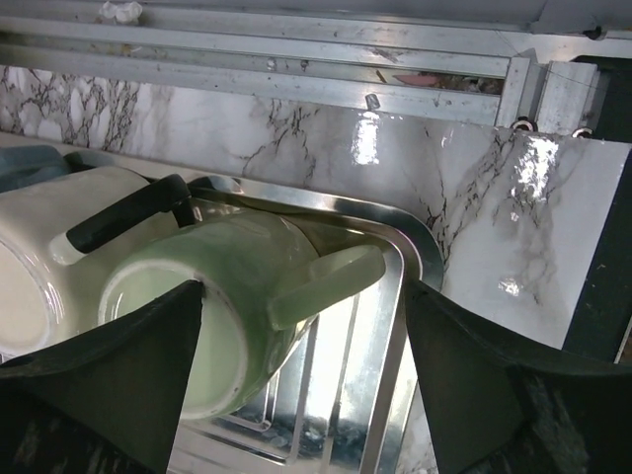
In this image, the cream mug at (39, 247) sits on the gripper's left.
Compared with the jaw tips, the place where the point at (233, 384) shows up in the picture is lower.
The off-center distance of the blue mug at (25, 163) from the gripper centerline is 15.8 cm left.
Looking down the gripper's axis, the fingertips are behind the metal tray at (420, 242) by 4.7 cm.
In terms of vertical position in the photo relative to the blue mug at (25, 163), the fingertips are further down.
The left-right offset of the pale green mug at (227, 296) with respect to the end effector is 2.9 cm left.
